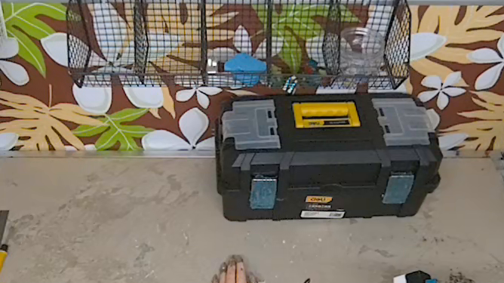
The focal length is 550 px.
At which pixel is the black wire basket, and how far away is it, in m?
(289, 26), 0.995 m
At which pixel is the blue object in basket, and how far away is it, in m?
(242, 66), 0.962 m
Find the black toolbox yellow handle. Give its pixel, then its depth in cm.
(335, 155), 99.0 cm
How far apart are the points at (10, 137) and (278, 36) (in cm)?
64.3
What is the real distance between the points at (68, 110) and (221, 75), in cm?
41.1
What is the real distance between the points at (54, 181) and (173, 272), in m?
0.361
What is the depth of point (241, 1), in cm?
94.8
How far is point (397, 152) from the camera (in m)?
0.998
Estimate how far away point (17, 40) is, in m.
1.049
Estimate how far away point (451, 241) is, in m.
1.089
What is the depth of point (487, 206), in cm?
115.8
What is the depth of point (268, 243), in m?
1.088
